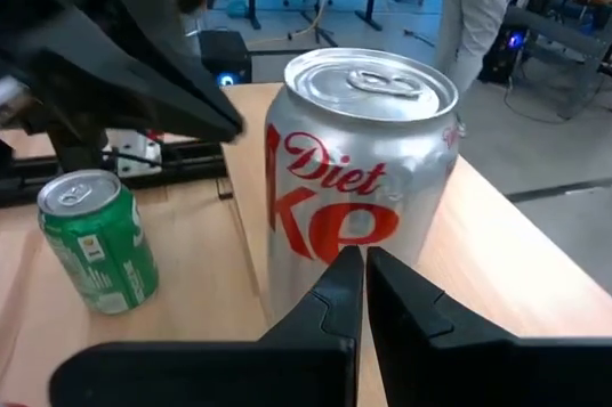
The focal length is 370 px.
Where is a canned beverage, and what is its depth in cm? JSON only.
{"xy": [88, 205], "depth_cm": 26.9}
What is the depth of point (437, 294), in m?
0.074
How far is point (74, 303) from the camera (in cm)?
34.0
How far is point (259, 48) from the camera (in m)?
3.377
